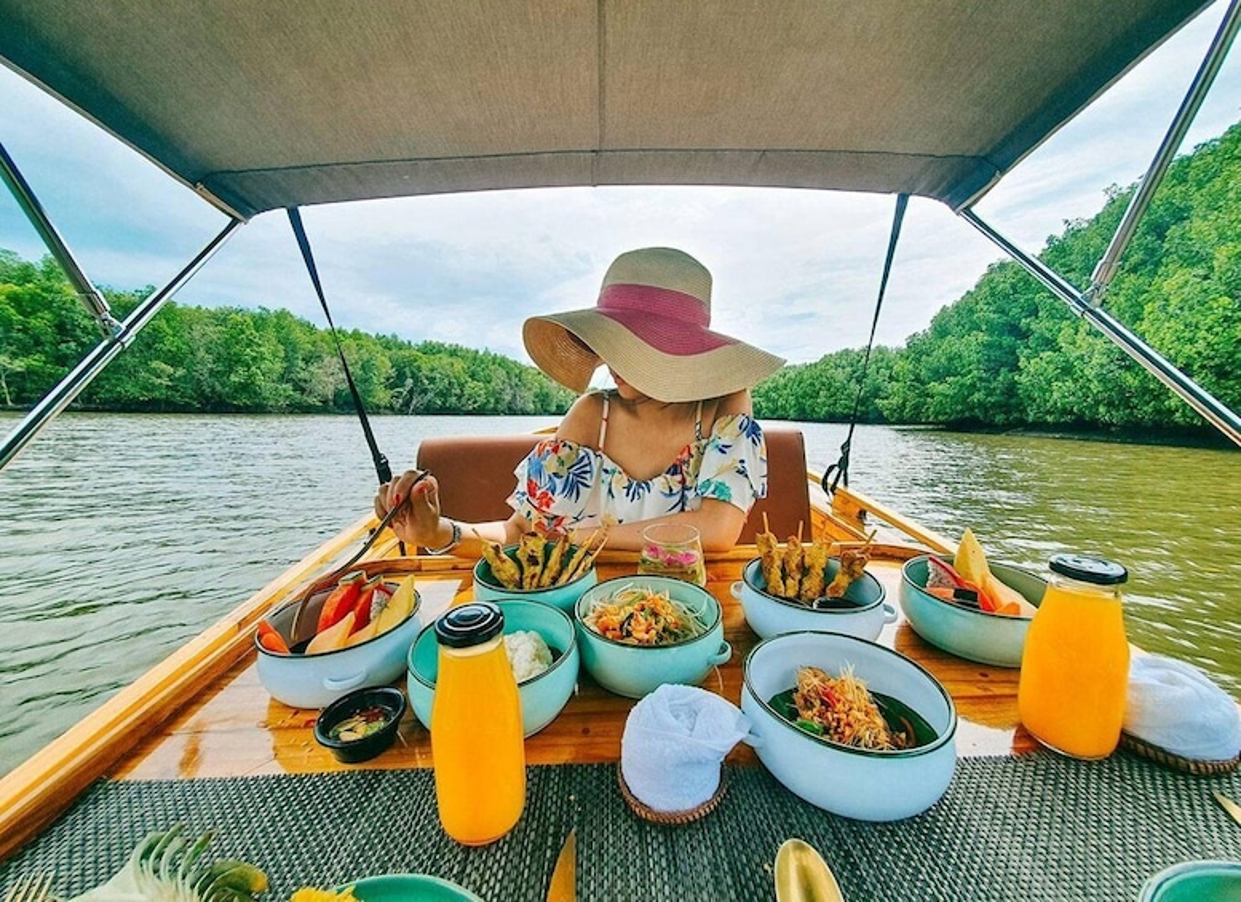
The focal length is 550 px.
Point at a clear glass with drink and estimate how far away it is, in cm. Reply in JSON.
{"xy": [1077, 660], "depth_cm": 41.4}
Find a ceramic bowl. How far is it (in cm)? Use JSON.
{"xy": [837, 760], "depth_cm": 35.5}
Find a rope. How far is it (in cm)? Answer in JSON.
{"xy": [845, 447], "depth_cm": 147.7}
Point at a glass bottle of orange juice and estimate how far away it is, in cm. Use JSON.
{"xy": [476, 727], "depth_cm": 34.5}
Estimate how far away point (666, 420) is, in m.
1.00
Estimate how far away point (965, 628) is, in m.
0.53
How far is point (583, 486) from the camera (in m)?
1.00
